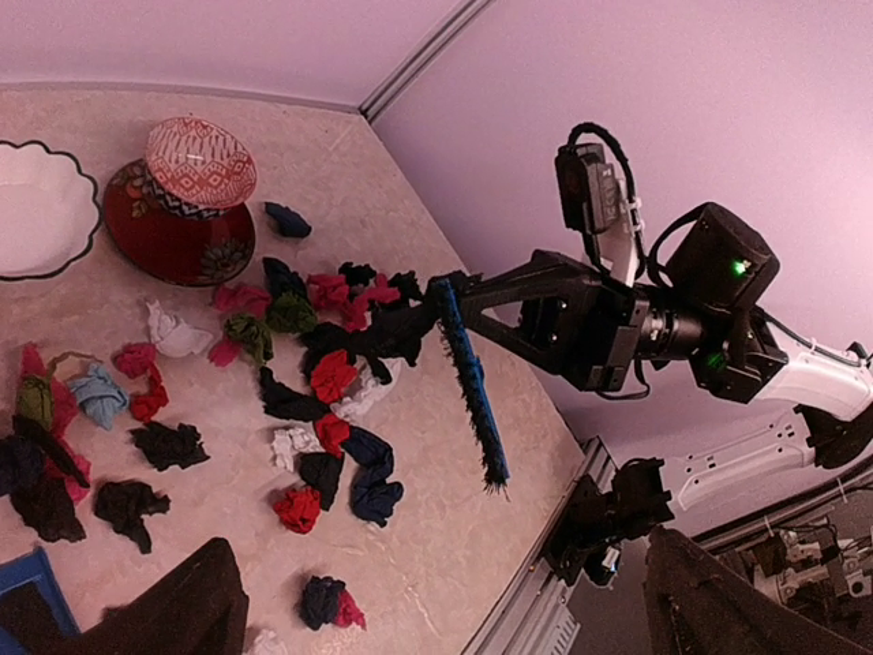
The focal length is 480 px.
to reach the white scalloped dish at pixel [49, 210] the gripper should move how much each direction in its frame
I need it in inches. Answer: 12.8 in to the left, 1.6 in up, 10.1 in forward
Determine the left-right offset of the red plate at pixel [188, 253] from the fingertips. I need it in inches. Answer: 9.0 in to the left
From this vantage point, how far off is the red plate? I need it in inches. Answer: Around 15.8 in
